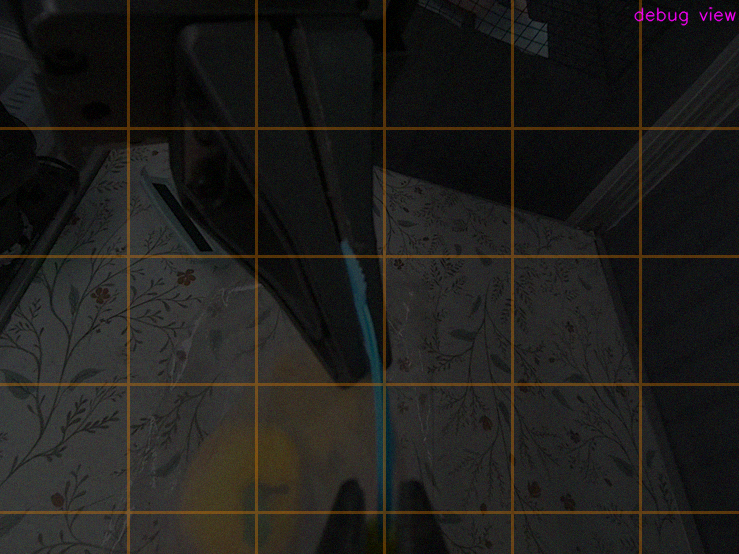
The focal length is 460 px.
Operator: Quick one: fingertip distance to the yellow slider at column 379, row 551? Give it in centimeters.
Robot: 1.4 centimetres
